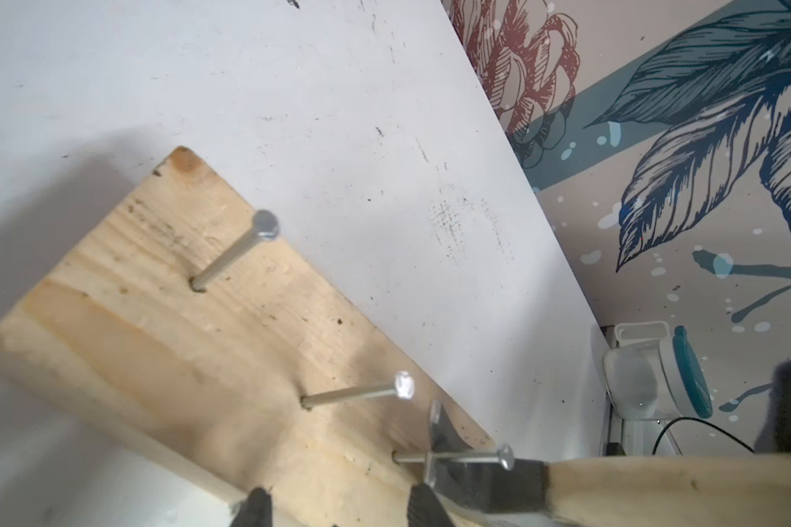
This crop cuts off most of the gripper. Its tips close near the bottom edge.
### what move, relative to the hand itself, reaches the wooden block at (188, 371)
(A) left 4.4 centimetres, then up 1.7 centimetres, then forward 2.6 centimetres
(B) right 4.4 centimetres, then up 1.7 centimetres, then forward 2.6 centimetres
(A) left 4.4 centimetres, then up 1.7 centimetres, then forward 2.6 centimetres

### Would the gripper still be short of the thin nail at (499, 456) after advancing 5 centimetres in the direction it points?
(A) Yes
(B) No
(B) No

### The gripper needs to line up with the thin nail at (499, 456); what side-to-side move does that take?
(A) left 5.8 centimetres
(B) right 5.8 centimetres
(B) right 5.8 centimetres

